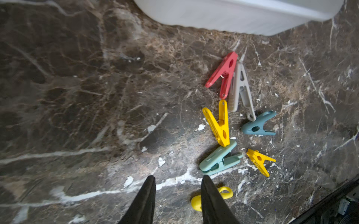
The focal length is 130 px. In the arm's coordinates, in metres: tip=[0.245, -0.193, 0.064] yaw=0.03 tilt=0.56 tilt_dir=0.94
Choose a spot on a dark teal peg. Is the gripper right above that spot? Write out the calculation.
Dark teal peg: at (258, 126)
Spot straight below the gripper: (161, 156)
Gap right in the picture ≈ 0.137 m
Gap up in the picture ≈ 0.028 m
Picture right, in the arm's axes = (cos(yaw), sin(yaw)) = (cos(0.03), sin(0.03)) = (1.000, 0.030)
Picture up, in the arm's axes = (-sin(yaw), cos(yaw)) = (-0.030, 1.000)
Move = gap right * picture right + gap up * picture up = 0.137 * (1.000, 0.030) + 0.028 * (-0.030, 1.000) = (0.136, 0.032) m
Target = tip + move = (0.245, -0.193) + (0.136, 0.032) = (0.381, -0.161) m
Length of the move = sqrt(0.136^2 + 0.032^2) = 0.140 m
Lined up (within 0.02 m)? 0.140 >= 0.02, so no
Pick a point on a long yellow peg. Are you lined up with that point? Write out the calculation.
Long yellow peg: at (219, 124)
Spot straight below the gripper: (161, 156)
Gap right in the picture ≈ 0.075 m
Gap up in the picture ≈ 0.032 m
Picture right, in the arm's axes = (cos(yaw), sin(yaw)) = (cos(0.03), sin(0.03)) = (1.000, 0.030)
Picture up, in the arm's axes = (-sin(yaw), cos(yaw)) = (-0.030, 1.000)
Move = gap right * picture right + gap up * picture up = 0.075 * (1.000, 0.030) + 0.032 * (-0.030, 1.000) = (0.074, 0.034) m
Target = tip + move = (0.245, -0.193) + (0.074, 0.034) = (0.319, -0.159) m
Length of the move = sqrt(0.074^2 + 0.034^2) = 0.081 m
Lined up (within 0.02 m)? 0.081 >= 0.02, so no
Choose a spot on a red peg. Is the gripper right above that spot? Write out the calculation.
Red peg: at (223, 75)
Spot straight below the gripper: (161, 156)
Gap right in the picture ≈ 0.082 m
Gap up in the picture ≈ 0.093 m
Picture right, in the arm's axes = (cos(yaw), sin(yaw)) = (cos(0.03), sin(0.03)) = (1.000, 0.030)
Picture up, in the arm's axes = (-sin(yaw), cos(yaw)) = (-0.030, 1.000)
Move = gap right * picture right + gap up * picture up = 0.082 * (1.000, 0.030) + 0.093 * (-0.030, 1.000) = (0.079, 0.095) m
Target = tip + move = (0.245, -0.193) + (0.079, 0.095) = (0.324, -0.098) m
Length of the move = sqrt(0.079^2 + 0.095^2) = 0.124 m
Lined up (within 0.02 m)? 0.124 >= 0.02, so no
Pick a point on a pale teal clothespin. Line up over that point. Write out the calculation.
Pale teal clothespin: at (219, 158)
Spot straight below the gripper: (161, 156)
Gap right in the picture ≈ 0.071 m
Gap up in the picture ≈ -0.007 m
Picture right, in the arm's axes = (cos(yaw), sin(yaw)) = (cos(0.03), sin(0.03)) = (1.000, 0.030)
Picture up, in the arm's axes = (-sin(yaw), cos(yaw)) = (-0.030, 1.000)
Move = gap right * picture right + gap up * picture up = 0.071 * (1.000, 0.030) + (-0.007) * (-0.030, 1.000) = (0.071, -0.005) m
Target = tip + move = (0.245, -0.193) + (0.071, -0.005) = (0.316, -0.198) m
Length of the move = sqrt(0.071^2 + (-0.005)^2) = 0.071 m
Lined up before the move (within 0.02 m)? 0.071 >= 0.02, so no
